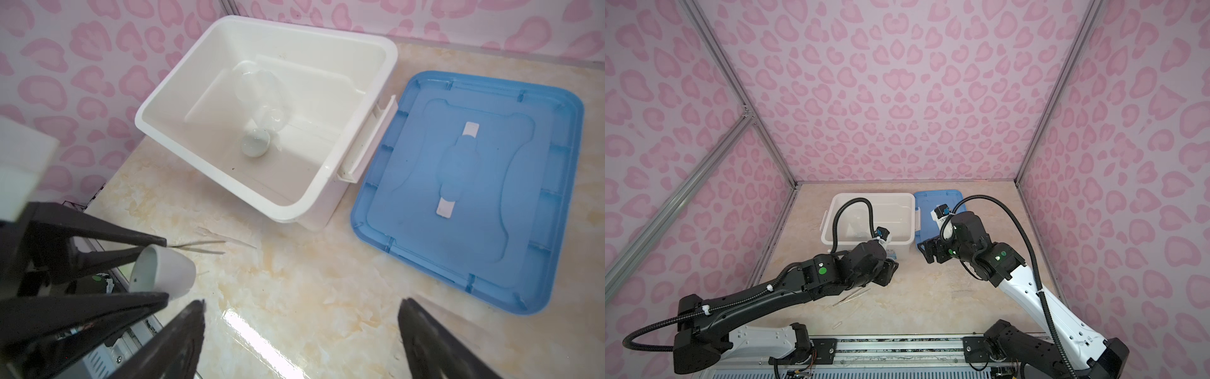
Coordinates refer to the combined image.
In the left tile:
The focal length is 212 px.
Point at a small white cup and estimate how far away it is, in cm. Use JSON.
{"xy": [166, 272], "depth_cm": 16.3}
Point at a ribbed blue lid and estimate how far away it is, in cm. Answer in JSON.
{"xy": [474, 196], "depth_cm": 31.1}
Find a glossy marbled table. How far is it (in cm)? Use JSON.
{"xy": [294, 269], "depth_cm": 34.7}
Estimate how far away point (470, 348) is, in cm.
25.6
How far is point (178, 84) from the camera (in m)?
0.354
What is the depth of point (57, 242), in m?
0.145
